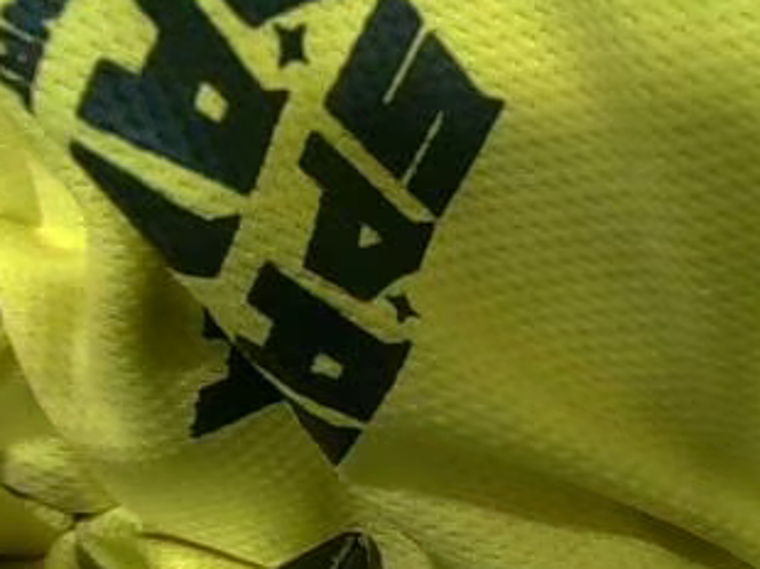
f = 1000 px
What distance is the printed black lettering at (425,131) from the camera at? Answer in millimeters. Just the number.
71
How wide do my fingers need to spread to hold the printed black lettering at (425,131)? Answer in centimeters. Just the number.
1.1
